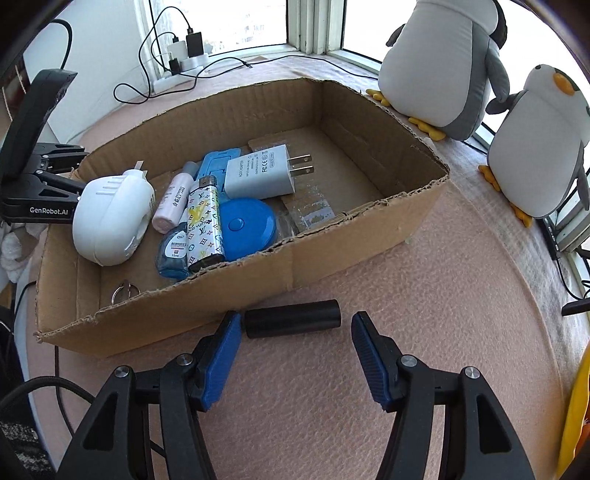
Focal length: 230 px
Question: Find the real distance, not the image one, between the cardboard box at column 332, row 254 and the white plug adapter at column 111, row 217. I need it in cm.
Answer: Looks like 13.4 cm.

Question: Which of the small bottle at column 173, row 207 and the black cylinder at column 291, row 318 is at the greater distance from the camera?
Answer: I'd go with the small bottle.

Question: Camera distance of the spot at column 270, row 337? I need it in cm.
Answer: The depth is 12.6 cm.

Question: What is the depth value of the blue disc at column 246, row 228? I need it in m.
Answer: 0.138 m from the camera.

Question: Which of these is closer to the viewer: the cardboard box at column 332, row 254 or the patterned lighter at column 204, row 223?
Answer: The cardboard box.

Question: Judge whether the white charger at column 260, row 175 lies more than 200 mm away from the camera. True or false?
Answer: false

